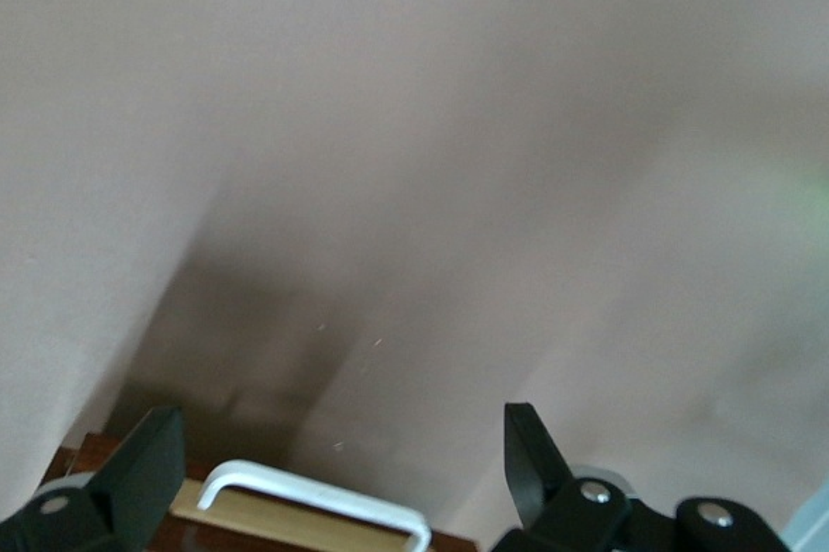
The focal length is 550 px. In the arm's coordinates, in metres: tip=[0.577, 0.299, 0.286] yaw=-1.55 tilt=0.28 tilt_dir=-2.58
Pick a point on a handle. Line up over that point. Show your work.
Handle: at (234, 473)
Going straight down, the gripper lands at: (310, 167)
Gap right in the picture ≈ -0.061 m
Gap up in the picture ≈ -0.156 m
Picture right, in the arm's axes = (cos(yaw), sin(yaw)) = (cos(-1.55), sin(-1.55)) = (0.021, -1.000)
Picture up, in the arm's axes = (-sin(yaw), cos(yaw)) = (1.000, 0.021)
Move = gap right × picture right + gap up × picture up = -0.061 × (0.021, -1.000) + (-0.156) × (1.000, 0.021) = (-0.157, 0.058) m
Goal = tip + move = (0.577, 0.299) + (-0.157, 0.058) = (0.420, 0.357) m
Distance to move = √((-0.157)² + 0.058²) = 0.167 m
Lined up before the move (within 0.02 m)? 0.167 ≥ 0.02, so no
